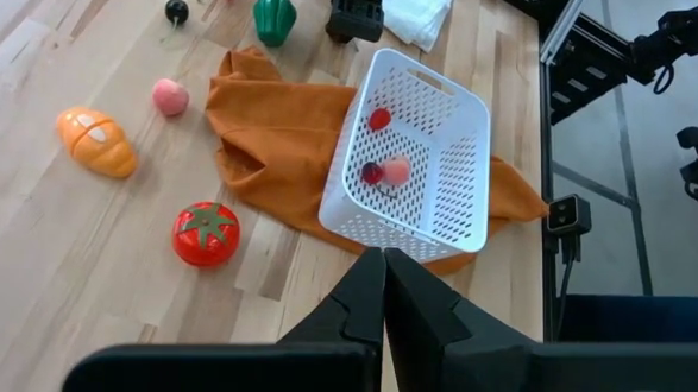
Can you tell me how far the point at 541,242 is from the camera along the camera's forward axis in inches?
20.12

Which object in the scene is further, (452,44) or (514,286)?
(452,44)

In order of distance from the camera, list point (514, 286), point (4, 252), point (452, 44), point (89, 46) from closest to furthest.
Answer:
point (4, 252) < point (89, 46) < point (514, 286) < point (452, 44)

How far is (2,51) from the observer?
34.5 cm

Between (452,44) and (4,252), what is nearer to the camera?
(4,252)

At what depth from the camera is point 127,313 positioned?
0.31 metres

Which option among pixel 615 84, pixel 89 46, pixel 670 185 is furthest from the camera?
pixel 670 185

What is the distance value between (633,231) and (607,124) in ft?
2.31

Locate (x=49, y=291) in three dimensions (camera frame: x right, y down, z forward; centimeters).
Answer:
(-22.9, 7.3, 29.4)

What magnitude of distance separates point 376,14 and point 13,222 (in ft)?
1.27

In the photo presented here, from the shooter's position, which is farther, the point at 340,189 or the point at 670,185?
the point at 670,185

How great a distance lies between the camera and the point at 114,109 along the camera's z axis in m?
0.36

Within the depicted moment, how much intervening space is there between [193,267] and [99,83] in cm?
19.9

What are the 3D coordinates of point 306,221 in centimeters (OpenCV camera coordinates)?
(-4.3, 2.6, 38.7)

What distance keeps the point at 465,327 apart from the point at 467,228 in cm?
32.6

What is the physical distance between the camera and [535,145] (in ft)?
1.92

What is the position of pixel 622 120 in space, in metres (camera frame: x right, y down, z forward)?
(1.758, -0.485, 2.432)

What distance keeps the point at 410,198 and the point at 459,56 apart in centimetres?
28.3

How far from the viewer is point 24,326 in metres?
0.28

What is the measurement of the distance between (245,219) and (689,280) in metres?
2.66

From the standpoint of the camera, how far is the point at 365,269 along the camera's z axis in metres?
0.09

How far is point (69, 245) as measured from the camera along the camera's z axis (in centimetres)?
31.0

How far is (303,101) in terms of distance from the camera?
0.43 metres
